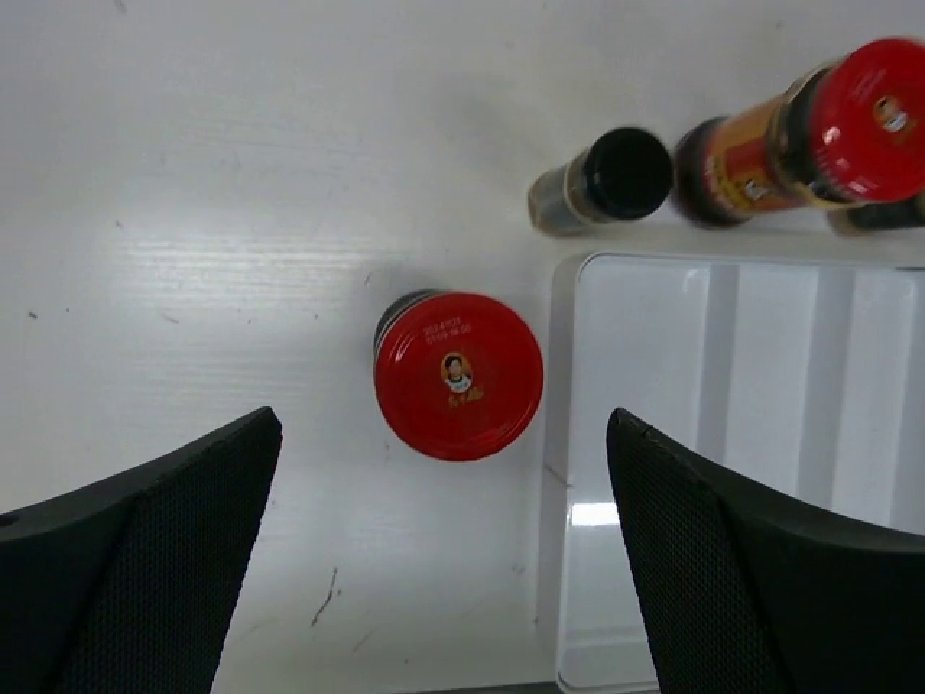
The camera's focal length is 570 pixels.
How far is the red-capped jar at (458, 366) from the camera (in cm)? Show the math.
Physical size ~ 6.4 cm
Edge pixels: (458, 292), (458, 460)
Apparent size = 460 - 292 = 168 px
Depth = focal length * physical size / apparent size = 570 * 6.4 / 168 = 21.7 cm
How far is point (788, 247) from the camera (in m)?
0.38
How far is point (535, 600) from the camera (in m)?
0.38
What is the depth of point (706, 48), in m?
0.35
